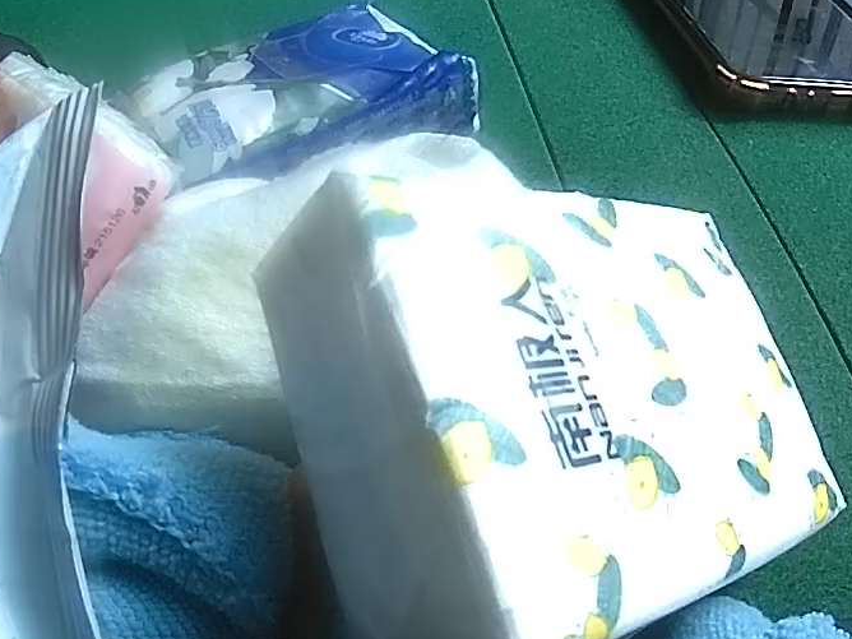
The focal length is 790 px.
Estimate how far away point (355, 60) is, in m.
0.169
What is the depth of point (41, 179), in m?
0.093
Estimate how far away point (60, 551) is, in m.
0.082
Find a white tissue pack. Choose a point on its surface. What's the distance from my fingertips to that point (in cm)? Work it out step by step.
Where the fingertips would meet: pixel (463, 625), depth ≈ 12.9 cm
White tissue pack: pixel (552, 427), depth ≈ 8.4 cm
Forward = object depth - fingertip depth = 8.4 - 12.9 = -4.5 cm
Right of the fingertips ≈ 0.9 cm
Down from the fingertips ≈ -3.5 cm
Distance = √(forward² + right² + down²) = √((-4.5)² + 0.9² + (-3.5)²) = 5.8 cm
